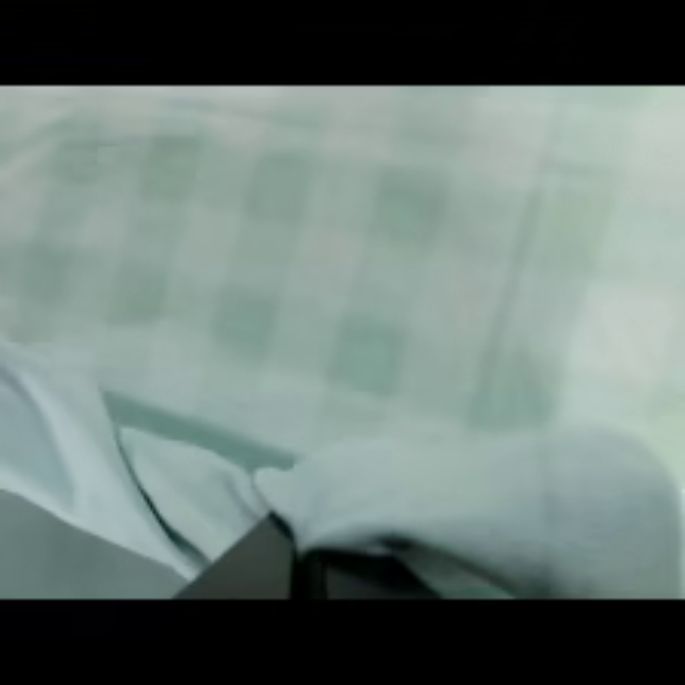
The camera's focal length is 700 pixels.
<question>is point column 411, row 240 further away than 82 centimeters from cam
Answer yes or no.</question>
<answer>No.</answer>
<question>Would you say point column 662, row 353 or point column 344, row 185 is farther from the camera?</question>
<answer>point column 344, row 185</answer>
<question>Of the two, point column 236, row 160 and point column 597, row 304, which one is farther back?</question>
<answer>point column 236, row 160</answer>
<question>Point column 136, row 399 — depth in cm? Just the number.</question>
<answer>44.5</answer>
